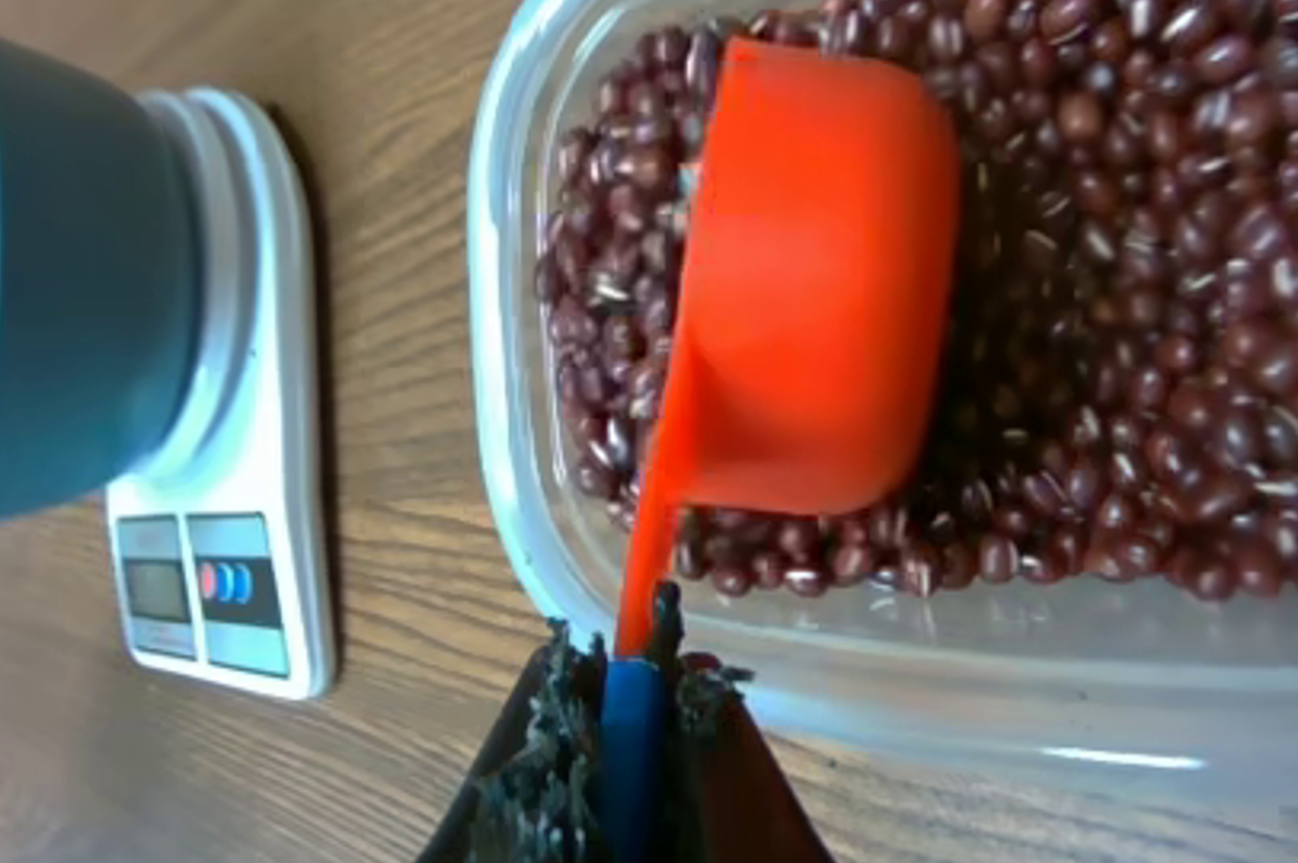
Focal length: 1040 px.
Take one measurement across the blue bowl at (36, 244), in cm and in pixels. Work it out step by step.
Real size ≈ 13.7 cm
Edges: (38, 55), (38, 506)
Apparent size = 506 − 55 = 451 px
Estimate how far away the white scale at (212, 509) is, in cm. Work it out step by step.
Real size ≈ 21.0 cm
Edges: (194, 90), (225, 681)
Apparent size = √((225 − 194)² + (681 − 90)²) = 592 px
Distance from the camera = focal length × real size ÷ apparent size = 1040 × 21.0 ÷ 592 = 36.9 cm
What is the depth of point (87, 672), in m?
0.51
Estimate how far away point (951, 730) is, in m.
0.12
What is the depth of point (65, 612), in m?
0.54
